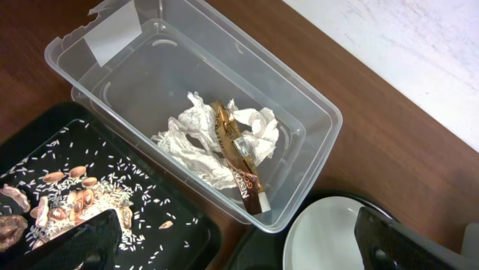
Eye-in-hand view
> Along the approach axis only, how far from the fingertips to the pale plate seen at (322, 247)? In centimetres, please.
18.6 cm
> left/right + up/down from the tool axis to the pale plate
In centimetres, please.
right: 12.6 cm, down: 24.4 cm
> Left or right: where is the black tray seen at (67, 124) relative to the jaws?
left
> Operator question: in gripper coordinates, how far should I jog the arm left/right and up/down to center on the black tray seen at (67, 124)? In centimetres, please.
left: 23.4 cm, down: 5.8 cm
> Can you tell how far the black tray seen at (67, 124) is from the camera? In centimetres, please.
32.8 cm
